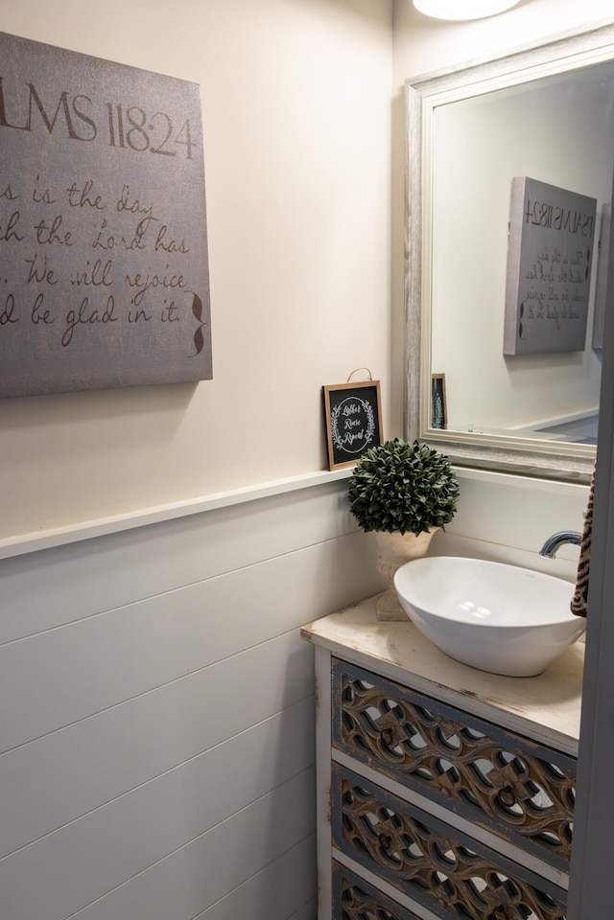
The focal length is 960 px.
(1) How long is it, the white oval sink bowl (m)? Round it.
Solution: 0.4 meters
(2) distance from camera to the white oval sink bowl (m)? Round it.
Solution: 1.9 meters
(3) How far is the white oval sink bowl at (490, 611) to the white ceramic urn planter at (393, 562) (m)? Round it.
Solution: 0.2 meters
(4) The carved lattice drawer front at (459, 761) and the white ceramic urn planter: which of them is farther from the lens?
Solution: the white ceramic urn planter
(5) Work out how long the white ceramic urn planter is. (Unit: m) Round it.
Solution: 0.2 meters
